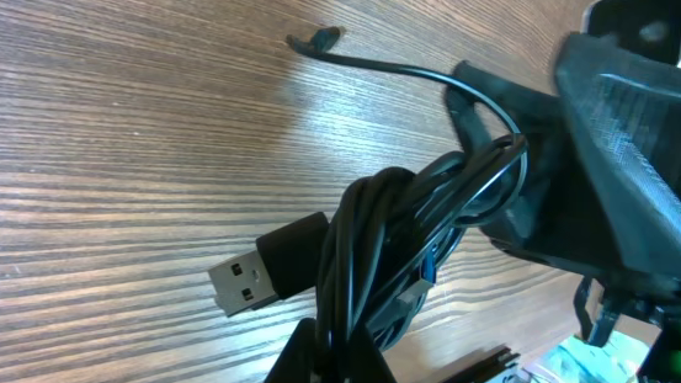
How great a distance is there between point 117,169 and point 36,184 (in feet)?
0.101

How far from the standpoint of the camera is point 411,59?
0.936 ft

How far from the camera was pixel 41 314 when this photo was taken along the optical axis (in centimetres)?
17.3

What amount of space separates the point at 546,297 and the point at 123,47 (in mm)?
607

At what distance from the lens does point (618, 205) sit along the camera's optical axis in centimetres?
11.8

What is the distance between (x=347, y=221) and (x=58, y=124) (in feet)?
0.444

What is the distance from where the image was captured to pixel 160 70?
0.597ft

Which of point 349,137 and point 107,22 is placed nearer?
point 107,22

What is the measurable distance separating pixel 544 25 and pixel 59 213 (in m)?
0.426

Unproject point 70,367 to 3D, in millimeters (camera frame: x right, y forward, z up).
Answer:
(-129, 186, -84)

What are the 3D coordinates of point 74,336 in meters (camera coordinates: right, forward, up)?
(-0.126, 0.184, -0.069)

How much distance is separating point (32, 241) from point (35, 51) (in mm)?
78

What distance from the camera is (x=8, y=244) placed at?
0.160 m

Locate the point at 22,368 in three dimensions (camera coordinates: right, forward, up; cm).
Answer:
(-14.2, 17.3, -7.9)

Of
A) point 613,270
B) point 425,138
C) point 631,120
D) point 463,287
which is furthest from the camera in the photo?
point 463,287

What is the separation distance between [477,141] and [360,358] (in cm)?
10.0

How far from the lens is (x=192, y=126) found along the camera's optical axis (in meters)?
0.197

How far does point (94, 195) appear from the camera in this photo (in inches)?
6.93

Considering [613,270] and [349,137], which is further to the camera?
[349,137]

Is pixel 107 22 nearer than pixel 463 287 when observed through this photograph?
Yes

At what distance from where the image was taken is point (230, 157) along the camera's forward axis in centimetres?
21.4

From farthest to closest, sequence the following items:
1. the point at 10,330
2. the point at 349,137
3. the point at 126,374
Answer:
the point at 349,137, the point at 126,374, the point at 10,330

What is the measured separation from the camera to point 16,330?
0.168 meters
